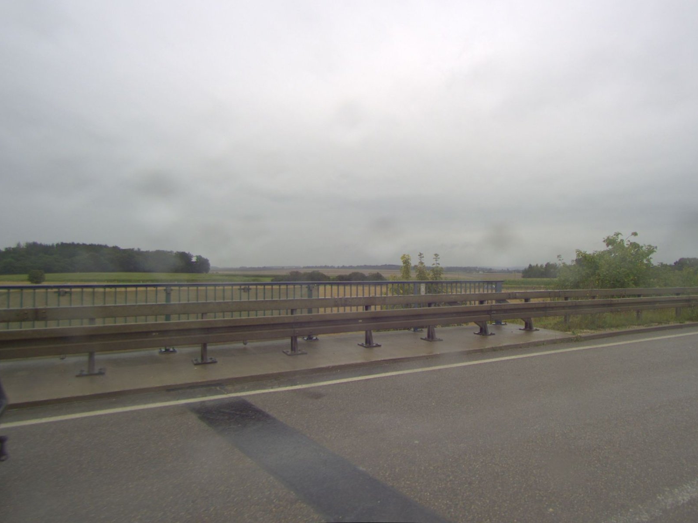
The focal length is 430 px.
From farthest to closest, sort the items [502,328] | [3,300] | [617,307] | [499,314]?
1. [617,307]
2. [502,328]
3. [499,314]
4. [3,300]

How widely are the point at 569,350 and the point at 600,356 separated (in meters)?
0.59

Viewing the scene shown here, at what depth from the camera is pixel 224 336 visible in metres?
5.98

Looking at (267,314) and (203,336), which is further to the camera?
(267,314)

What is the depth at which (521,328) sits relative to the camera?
29.1ft

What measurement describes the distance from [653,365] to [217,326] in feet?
21.0

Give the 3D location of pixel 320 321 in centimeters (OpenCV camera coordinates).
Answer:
(-44, 90, 671)

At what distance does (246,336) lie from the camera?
605cm

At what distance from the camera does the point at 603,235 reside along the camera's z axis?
18.5m

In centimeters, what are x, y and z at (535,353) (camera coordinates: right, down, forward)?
(311, 148, 701)

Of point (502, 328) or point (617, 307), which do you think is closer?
point (502, 328)

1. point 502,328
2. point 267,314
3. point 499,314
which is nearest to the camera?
point 267,314

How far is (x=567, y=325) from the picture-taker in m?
9.54

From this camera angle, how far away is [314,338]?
759 cm

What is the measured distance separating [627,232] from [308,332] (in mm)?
17031

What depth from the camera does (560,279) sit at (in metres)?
18.3

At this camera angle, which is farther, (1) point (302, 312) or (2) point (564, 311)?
(2) point (564, 311)

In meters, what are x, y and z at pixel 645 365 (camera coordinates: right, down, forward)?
(4.51, 1.51, 6.30)

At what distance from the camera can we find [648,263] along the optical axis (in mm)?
16587

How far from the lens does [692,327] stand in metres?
10.1

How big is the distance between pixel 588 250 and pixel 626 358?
12.6 m

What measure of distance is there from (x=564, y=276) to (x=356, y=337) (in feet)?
46.6

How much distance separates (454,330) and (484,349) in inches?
49.5
